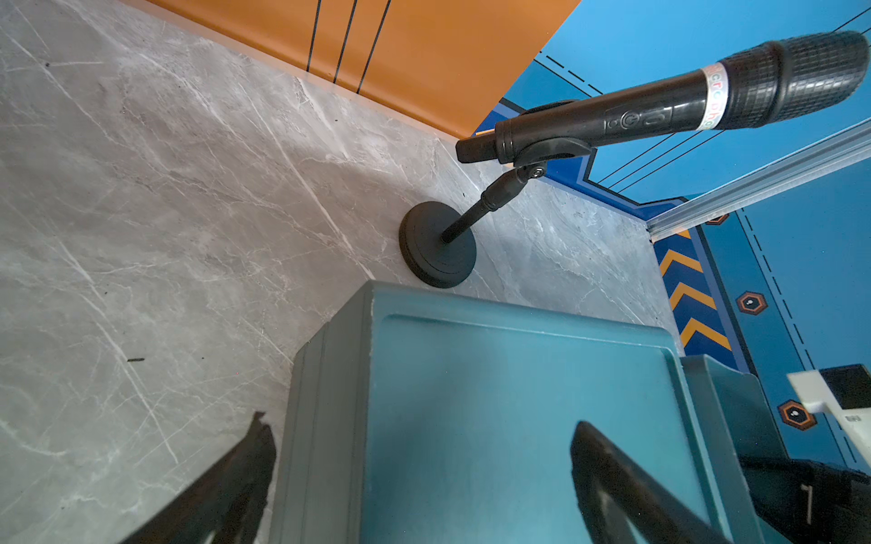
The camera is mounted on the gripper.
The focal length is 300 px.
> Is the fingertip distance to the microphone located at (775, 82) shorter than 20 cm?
No.
